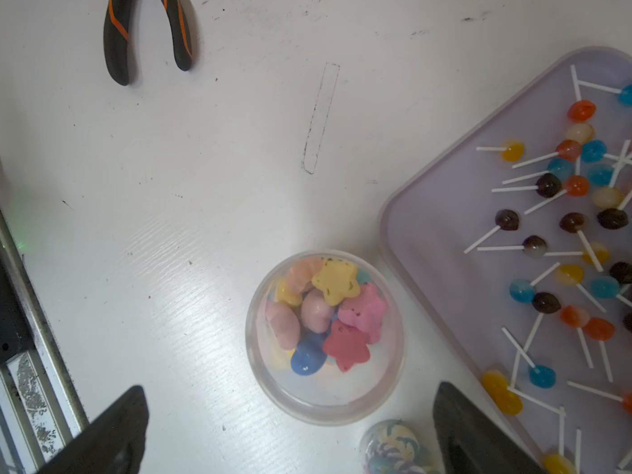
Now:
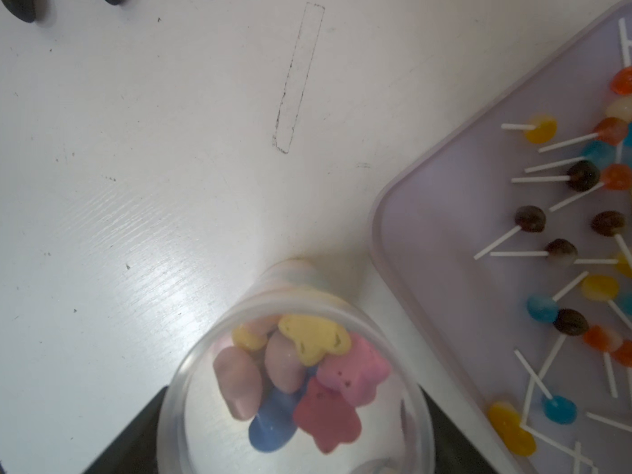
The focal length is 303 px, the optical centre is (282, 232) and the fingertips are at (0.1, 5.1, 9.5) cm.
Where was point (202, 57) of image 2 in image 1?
[247, 105]
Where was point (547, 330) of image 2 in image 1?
[529, 310]
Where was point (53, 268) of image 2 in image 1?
[134, 264]
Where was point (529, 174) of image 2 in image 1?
[505, 185]
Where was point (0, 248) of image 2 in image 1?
[95, 250]
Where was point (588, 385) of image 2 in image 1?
[566, 357]
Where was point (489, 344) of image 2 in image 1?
[480, 323]
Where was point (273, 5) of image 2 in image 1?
[301, 65]
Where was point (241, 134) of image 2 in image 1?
[277, 160]
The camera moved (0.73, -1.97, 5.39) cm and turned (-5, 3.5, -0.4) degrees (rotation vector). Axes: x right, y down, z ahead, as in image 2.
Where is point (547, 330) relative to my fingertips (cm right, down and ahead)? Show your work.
Same point in image 1: (529, 310)
Lens distortion: small
Corrected for the turn = (529, 310) rotated by (5, -3.5, 0.4) degrees = (495, 281)
Shift in x = 495 - 547 = -52 px
Pixels from centre = 495 - 282 = 213 px
Depth = (focal length · move right - pixels from centre · move ahead) / shift = (303 · 0.73 - 213 · 5.39) / (-52) = (221.19 - 1148.07) / (-52) = -926.88 / (-52) = 17.8 cm
Right of the camera ≈ 15.6 cm
Down from the camera ≈ 5.4 cm
Offset = (right, down, depth) - fingertips = (15.6, 5.4, 17.8) - (0.1, 5.1, 9.5) = (15.5, 0.3, 8.3) cm
Between the fingers? no
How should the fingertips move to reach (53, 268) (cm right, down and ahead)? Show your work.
Same point in image 1: (134, 264)
Lens distortion: small
Corrected for the turn = (134, 264) rotated by (5, -3.5, 0.4) degrees = (111, 237)
Shift in x = 111 - 53 = 58 px
Pixels from centre = 111 - 282 = -171 px
Depth = (focal length · move right - pixels from centre · move ahead) / shift = (303 · 0.73 - (-171) · 5.39) / 58 = (221.19 - (-921.69)) / 58 = 1142.88 / 58 = 19.7 cm
Right of the camera ≈ -15.0 cm
Down from the camera ≈ 2.2 cm
Offset = (right, down, depth) - fingertips = (-15.0, 2.2, 19.7) - (0.1, 5.1, 9.5) = (-15.1, -2.9, 10.2) cm
Between the fingers? no
